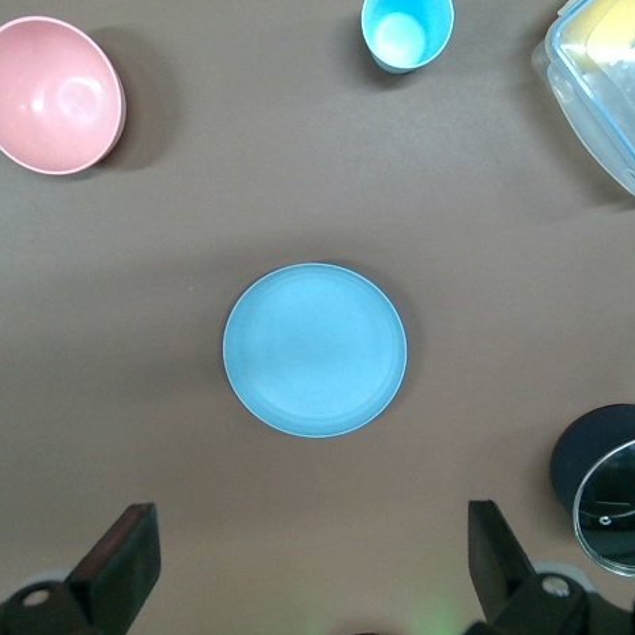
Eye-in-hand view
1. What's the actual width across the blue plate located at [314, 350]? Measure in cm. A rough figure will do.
20 cm.
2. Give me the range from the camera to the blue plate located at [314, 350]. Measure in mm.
593 mm.
